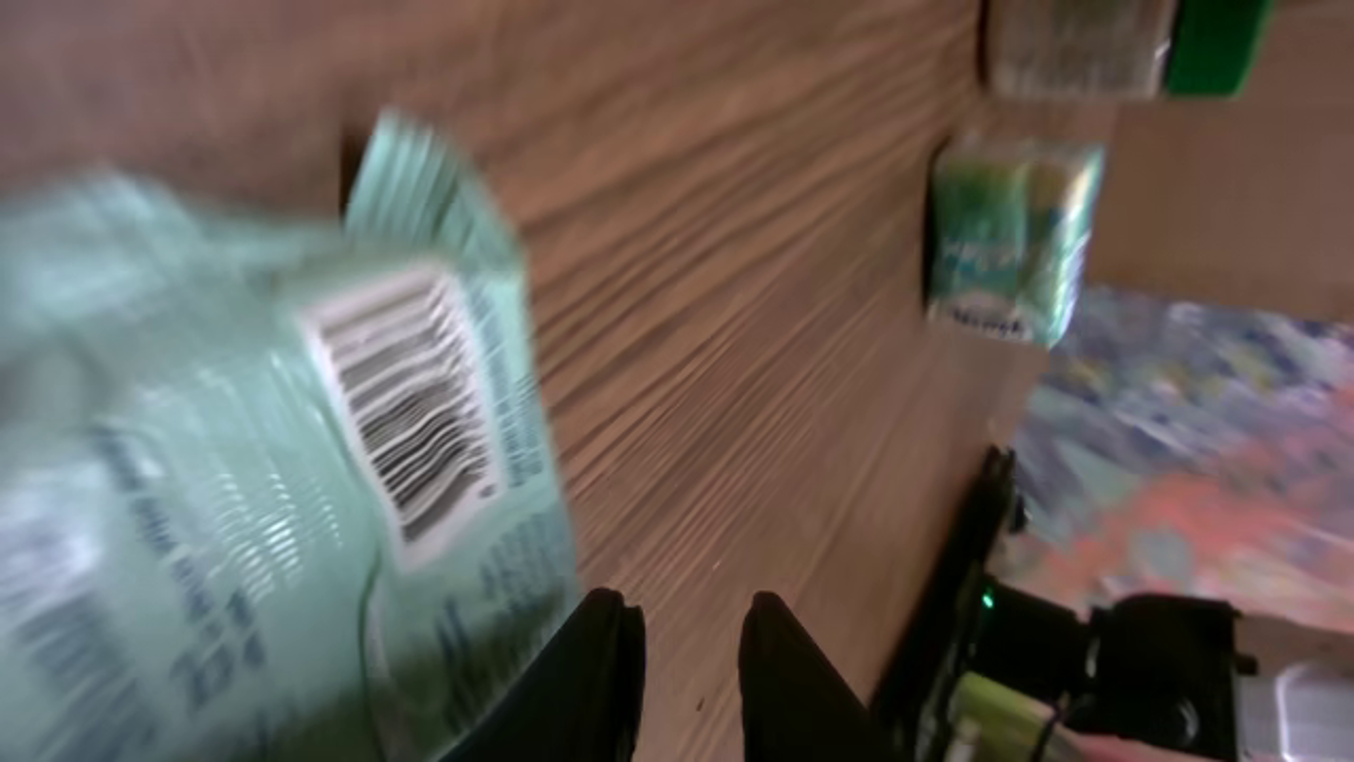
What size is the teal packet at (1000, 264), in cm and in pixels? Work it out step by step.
Physical size ≈ 7.4 cm
Edges: (988, 336), (1022, 142)
Size in pixels = √((1022 − 988)² + (336 − 142)²) = 197 px
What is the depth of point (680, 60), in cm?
12.0
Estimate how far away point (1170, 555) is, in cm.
100.4
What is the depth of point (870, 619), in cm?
34.5
